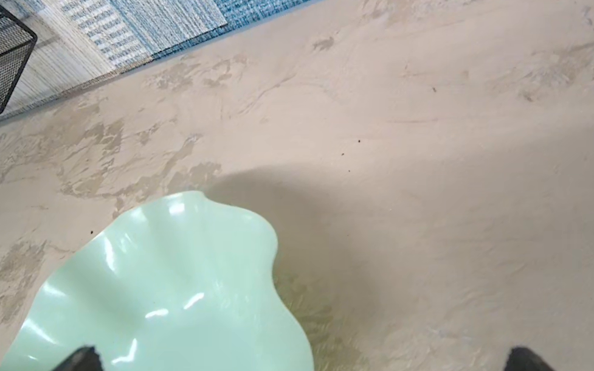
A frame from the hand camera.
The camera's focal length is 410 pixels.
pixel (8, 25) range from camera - 514 mm
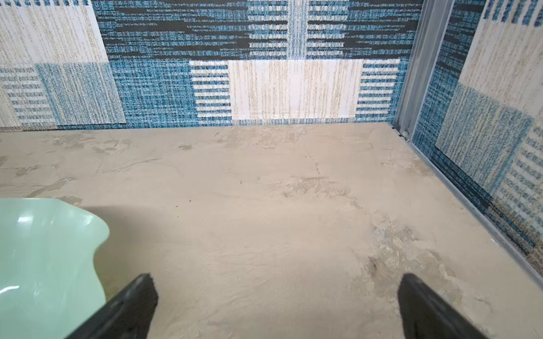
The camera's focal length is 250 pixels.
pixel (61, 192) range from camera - 329 mm
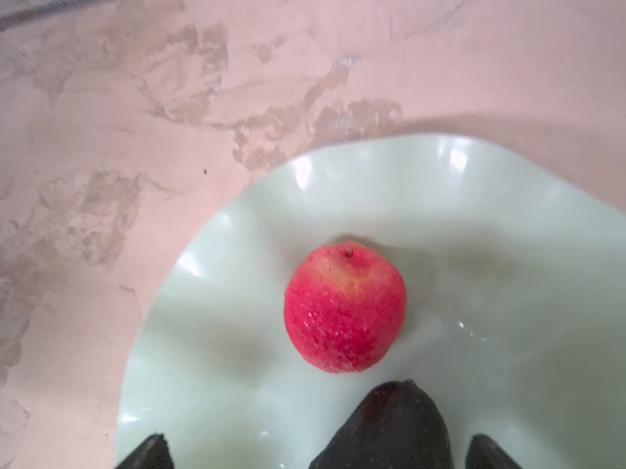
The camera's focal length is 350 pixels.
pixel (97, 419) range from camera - 240 mm
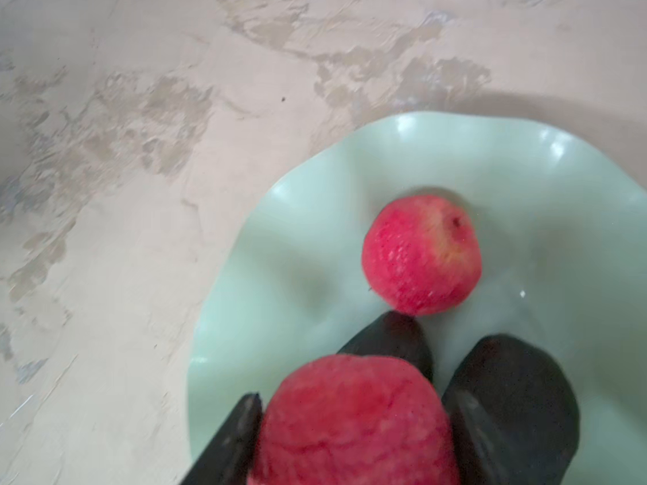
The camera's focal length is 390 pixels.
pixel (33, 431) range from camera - 298 mm
